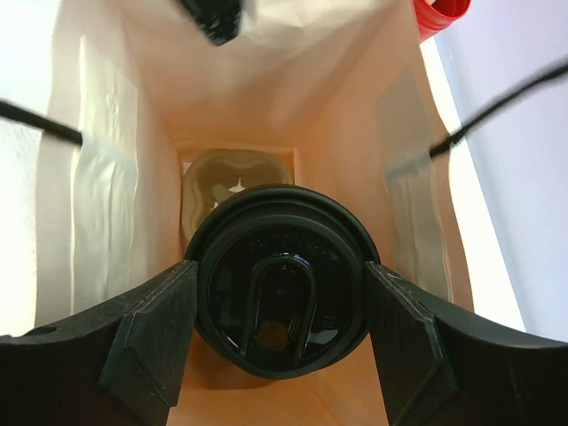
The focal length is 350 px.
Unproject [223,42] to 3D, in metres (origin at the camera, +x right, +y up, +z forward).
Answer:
(-0.023, 0.067, 0.137)

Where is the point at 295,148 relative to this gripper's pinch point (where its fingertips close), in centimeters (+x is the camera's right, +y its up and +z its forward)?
(1.5, 7.3, 15.4)

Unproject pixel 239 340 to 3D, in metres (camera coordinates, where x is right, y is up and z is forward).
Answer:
(-0.017, -0.052, 0.140)

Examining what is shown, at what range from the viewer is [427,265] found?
17.6cm

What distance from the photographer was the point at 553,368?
0.147 ft

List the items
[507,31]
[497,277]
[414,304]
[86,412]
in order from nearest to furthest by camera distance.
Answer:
[86,412], [414,304], [507,31], [497,277]

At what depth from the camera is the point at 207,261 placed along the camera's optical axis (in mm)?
134

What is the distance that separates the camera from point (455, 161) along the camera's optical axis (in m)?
0.587

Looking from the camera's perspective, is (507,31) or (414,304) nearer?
(414,304)

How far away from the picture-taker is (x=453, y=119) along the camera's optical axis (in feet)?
1.961

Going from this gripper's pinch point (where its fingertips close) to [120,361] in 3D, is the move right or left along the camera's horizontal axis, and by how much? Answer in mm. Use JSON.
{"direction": "left", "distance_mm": 34}

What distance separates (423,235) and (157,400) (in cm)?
13.8

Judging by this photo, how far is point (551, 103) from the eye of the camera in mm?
497

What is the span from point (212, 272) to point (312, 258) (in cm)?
3.9

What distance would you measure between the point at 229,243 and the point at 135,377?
2.26 inches

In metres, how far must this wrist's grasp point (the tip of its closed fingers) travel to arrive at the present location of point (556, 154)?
0.556

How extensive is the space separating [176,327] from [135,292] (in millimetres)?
22

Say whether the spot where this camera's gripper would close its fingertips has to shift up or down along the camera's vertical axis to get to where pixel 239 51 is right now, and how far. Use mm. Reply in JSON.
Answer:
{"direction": "up", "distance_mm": 115}

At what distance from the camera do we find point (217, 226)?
13.9cm

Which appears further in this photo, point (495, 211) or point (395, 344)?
point (495, 211)

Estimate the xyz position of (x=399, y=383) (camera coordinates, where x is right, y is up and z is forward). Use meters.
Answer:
(0.034, -0.050, 0.101)

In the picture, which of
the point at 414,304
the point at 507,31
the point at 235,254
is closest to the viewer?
the point at 414,304

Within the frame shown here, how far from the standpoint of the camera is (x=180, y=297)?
12.1 centimetres

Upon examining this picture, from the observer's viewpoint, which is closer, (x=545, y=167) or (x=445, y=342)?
(x=445, y=342)

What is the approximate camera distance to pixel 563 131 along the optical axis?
1.628 ft
